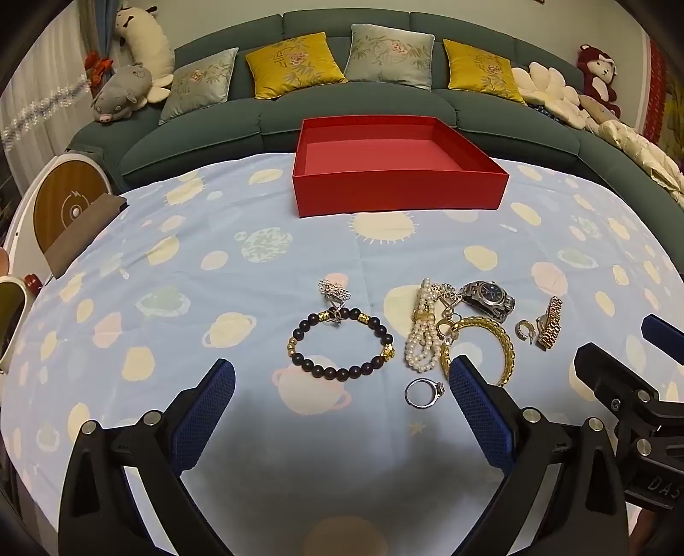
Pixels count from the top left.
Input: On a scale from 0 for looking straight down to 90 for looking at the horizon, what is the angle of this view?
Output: around 41°
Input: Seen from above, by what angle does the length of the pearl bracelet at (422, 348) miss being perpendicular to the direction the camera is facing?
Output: around 80°
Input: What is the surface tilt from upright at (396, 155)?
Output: around 89°
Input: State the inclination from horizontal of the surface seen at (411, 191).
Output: around 89°
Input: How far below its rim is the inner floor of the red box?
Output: around 4.7 centimetres
